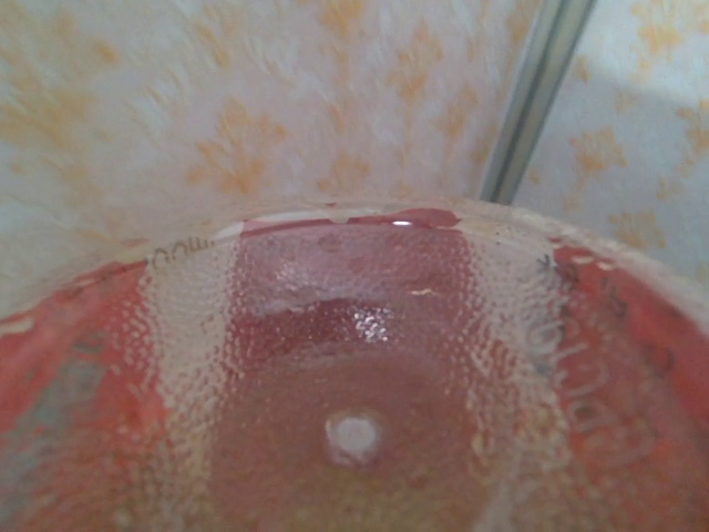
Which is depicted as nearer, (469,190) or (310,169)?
(310,169)

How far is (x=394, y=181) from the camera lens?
0.351 m

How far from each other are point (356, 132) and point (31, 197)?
0.592 ft

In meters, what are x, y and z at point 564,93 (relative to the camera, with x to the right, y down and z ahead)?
(0.212, -0.171, 0.426)

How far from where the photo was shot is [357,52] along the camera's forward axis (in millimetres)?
237

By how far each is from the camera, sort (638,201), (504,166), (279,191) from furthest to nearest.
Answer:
(504,166) > (638,201) > (279,191)

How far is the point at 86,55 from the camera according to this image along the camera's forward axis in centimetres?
14.4

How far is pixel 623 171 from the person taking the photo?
1.398 ft

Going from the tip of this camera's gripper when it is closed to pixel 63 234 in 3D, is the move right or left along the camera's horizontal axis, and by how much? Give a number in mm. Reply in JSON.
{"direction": "left", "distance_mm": 115}

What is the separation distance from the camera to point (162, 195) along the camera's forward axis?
196 millimetres

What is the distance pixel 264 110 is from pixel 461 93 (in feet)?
0.664

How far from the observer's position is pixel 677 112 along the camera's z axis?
1.214 feet

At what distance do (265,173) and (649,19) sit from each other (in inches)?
13.58

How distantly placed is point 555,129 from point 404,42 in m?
0.261

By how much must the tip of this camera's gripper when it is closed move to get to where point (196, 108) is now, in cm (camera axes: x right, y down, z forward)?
(-6.6, -10.2, 9.1)

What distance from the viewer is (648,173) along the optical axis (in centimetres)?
41.1

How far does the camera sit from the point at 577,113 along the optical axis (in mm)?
427

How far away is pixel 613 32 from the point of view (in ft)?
1.220

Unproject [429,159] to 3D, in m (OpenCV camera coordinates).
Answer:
(0.069, -0.093, 0.373)

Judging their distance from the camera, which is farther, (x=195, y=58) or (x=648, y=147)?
(x=648, y=147)

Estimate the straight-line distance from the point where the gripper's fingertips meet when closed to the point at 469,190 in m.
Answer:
0.434

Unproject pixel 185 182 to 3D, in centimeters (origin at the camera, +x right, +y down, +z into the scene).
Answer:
(-7.6, -3.9, 20.2)

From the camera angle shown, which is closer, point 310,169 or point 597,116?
point 310,169

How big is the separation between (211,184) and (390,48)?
0.134 m

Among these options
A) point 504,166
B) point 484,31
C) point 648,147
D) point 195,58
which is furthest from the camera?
point 504,166

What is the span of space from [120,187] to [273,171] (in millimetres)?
84
